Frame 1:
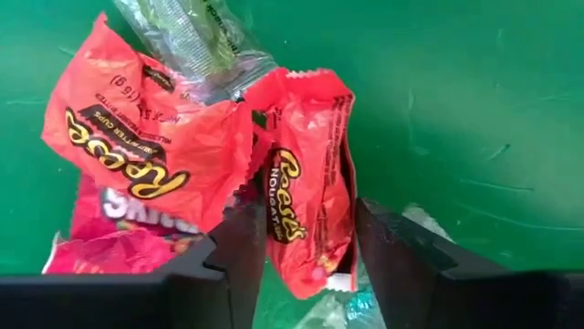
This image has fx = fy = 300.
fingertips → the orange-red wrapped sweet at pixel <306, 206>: 0.8 inches
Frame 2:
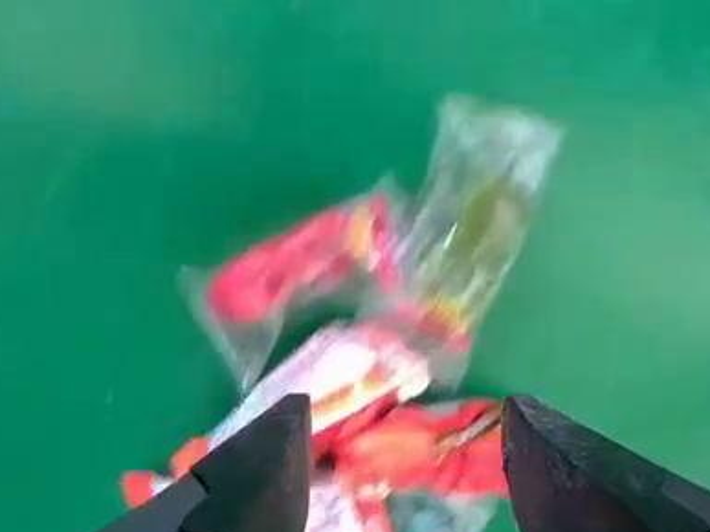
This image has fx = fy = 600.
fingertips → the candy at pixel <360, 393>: 2.5 inches
